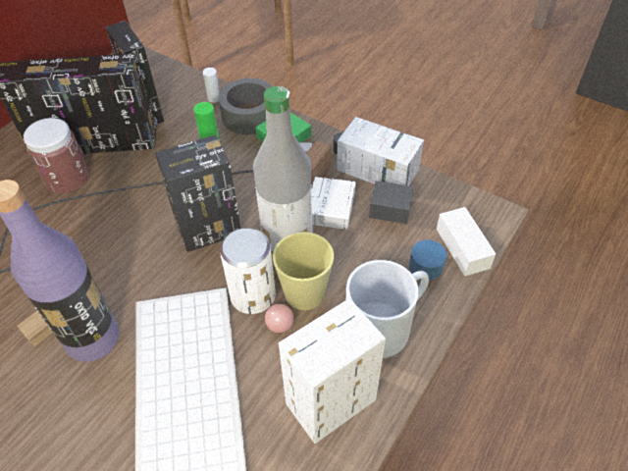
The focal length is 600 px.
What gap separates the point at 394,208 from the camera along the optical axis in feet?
3.104

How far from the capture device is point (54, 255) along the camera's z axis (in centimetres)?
67.5

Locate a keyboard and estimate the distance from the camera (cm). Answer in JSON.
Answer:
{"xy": [186, 386], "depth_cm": 78.1}

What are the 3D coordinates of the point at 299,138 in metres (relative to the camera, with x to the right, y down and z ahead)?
(-0.026, -0.173, 1.080)

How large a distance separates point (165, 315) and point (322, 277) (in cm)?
23.3

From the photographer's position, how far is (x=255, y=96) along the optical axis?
1.151 metres

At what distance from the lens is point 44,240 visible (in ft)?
2.180

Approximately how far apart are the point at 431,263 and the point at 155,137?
558 mm

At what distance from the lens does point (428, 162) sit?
1961mm

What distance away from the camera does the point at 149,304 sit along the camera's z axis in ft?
2.821

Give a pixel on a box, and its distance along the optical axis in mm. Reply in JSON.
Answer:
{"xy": [82, 99], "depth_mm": 991}

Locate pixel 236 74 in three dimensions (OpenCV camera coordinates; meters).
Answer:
(-0.291, -0.609, 2.272)

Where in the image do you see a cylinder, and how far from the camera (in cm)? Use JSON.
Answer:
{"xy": [211, 84], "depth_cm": 113.5}

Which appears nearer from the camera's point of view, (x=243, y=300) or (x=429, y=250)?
(x=243, y=300)

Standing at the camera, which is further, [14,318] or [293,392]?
[14,318]

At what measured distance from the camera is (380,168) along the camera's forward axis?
0.990m

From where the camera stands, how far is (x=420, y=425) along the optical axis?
1.413 metres

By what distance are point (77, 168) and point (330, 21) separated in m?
1.743

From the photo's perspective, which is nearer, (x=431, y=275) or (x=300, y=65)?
(x=431, y=275)

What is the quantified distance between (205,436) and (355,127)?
548mm
